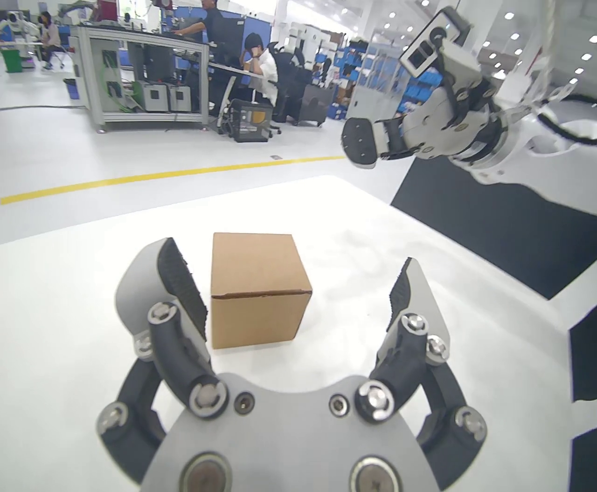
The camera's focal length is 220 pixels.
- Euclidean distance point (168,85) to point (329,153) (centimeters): 216.6
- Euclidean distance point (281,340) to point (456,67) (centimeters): 28.8
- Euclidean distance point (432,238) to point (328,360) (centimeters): 39.0
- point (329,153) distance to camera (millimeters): 3231
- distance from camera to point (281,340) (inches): 9.0
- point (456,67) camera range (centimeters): 16.7
